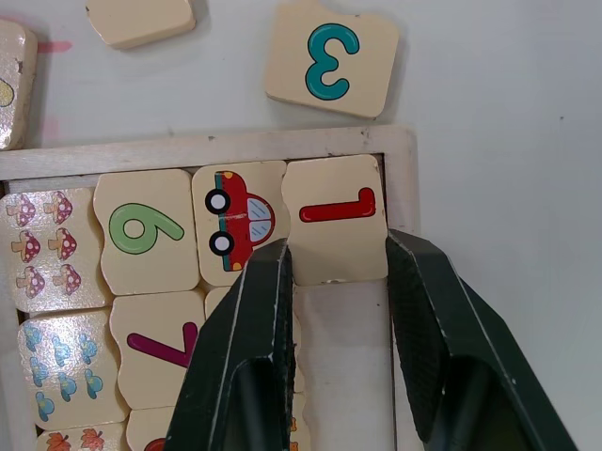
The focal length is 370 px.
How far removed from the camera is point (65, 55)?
10.2 centimetres

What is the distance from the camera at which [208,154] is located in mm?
104

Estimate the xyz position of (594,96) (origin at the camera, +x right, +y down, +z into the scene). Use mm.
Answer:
(86, -38, 107)

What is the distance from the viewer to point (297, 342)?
0.359 feet

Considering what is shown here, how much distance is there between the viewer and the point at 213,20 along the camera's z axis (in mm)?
102

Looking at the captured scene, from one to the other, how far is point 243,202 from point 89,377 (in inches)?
2.77

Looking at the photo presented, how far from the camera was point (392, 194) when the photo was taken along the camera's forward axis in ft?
0.347

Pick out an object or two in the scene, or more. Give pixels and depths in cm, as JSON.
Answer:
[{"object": "car picture tile", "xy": [238, 218], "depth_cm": 10.5}]

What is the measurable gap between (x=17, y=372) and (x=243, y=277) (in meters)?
0.088

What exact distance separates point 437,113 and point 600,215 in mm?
60

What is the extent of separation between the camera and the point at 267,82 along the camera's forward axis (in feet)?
0.335

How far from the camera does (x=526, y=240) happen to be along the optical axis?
112 mm

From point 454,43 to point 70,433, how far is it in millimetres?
163

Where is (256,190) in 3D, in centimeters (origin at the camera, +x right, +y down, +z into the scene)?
(-1.2, -1.0, 10.4)

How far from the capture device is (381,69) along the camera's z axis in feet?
0.333
